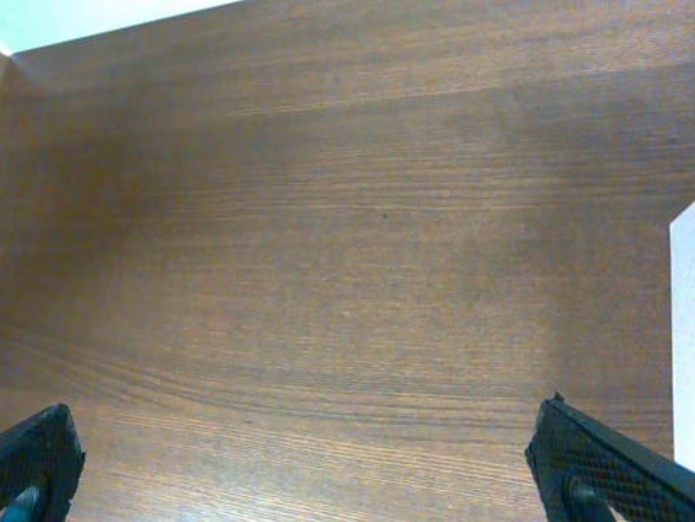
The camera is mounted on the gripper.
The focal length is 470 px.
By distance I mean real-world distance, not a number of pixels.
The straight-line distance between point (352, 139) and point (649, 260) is 24 cm.
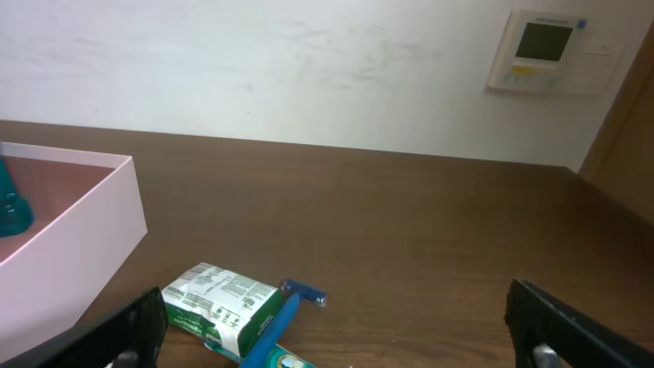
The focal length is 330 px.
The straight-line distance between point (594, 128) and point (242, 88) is 67 cm.
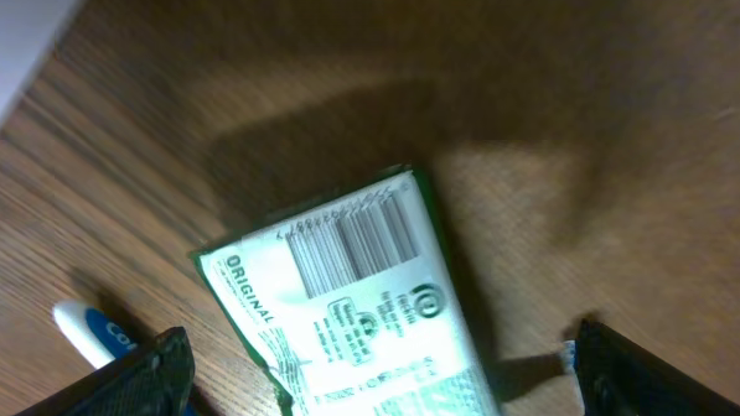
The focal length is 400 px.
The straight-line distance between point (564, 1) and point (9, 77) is 14 cm.
